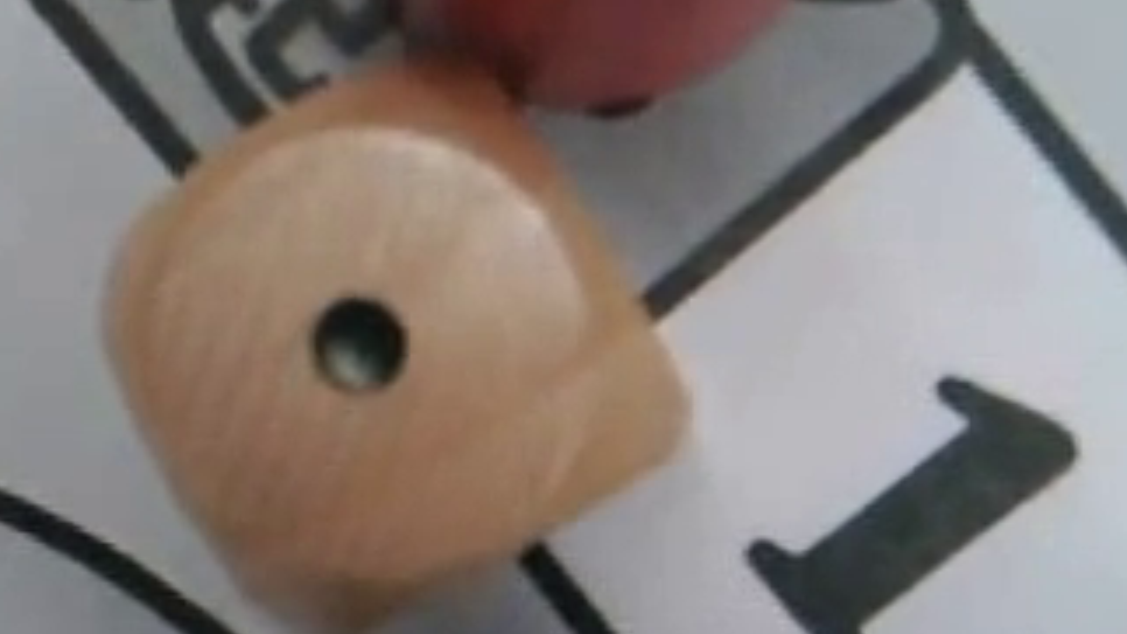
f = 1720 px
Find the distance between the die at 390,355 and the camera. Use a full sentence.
Relative to the camera, the die at 390,355 sits at a depth of 3.9 inches.
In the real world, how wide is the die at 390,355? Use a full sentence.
Edge to edge, the die at 390,355 spans 1.1 inches.
